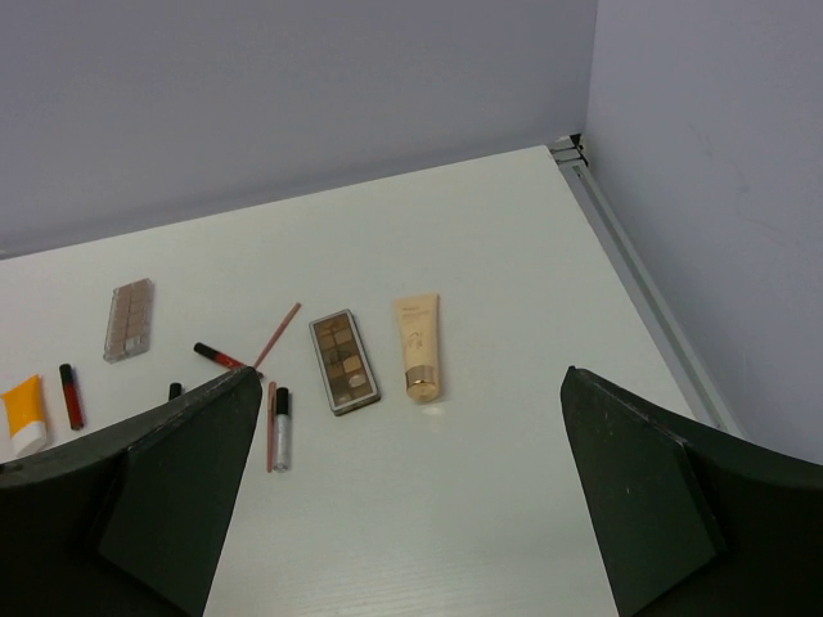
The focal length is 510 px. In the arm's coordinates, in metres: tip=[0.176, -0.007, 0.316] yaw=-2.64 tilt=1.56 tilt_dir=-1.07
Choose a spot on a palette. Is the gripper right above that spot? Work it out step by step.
Palette: at (350, 384)
Going straight down, the gripper lands at: (479, 596)
Gap right in the picture ≈ -0.117 m
Gap up in the picture ≈ 0.200 m
Picture right, in the arm's axes = (cos(yaw), sin(yaw)) = (cos(-2.64), sin(-2.64)) = (-0.877, -0.481)
Picture up, in the arm's axes = (-sin(yaw), cos(yaw)) = (0.481, -0.877)
Move = gap right × picture right + gap up × picture up = -0.117 × (-0.877, -0.481) + 0.200 × (0.481, -0.877) = (0.199, -0.119) m
Target = tip + move = (0.176, -0.007) + (0.199, -0.119) = (0.375, -0.126) m
Length of the move = √(0.199² + (-0.119)²) = 0.232 m
Lined up (within 0.02 m)? 0.232 ≥ 0.02, so no
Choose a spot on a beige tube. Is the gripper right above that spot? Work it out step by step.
Beige tube: at (416, 311)
Going straight down, the gripper lands at: (479, 596)
Gap right in the picture ≈ -0.047 m
Gap up in the picture ≈ 0.283 m
Picture right, in the arm's axes = (cos(yaw), sin(yaw)) = (cos(-2.64), sin(-2.64)) = (-0.877, -0.481)
Picture up, in the arm's axes = (-sin(yaw), cos(yaw)) = (0.481, -0.877)
Move = gap right × picture right + gap up × picture up = -0.047 × (-0.877, -0.481) + 0.283 × (0.481, -0.877) = (0.177, -0.226) m
Target = tip + move = (0.176, -0.007) + (0.177, -0.226) = (0.353, -0.233) m
Length of the move = √(0.177² + (-0.226)²) = 0.287 m
Lined up (within 0.02 m)? 0.287 ≥ 0.02, so no
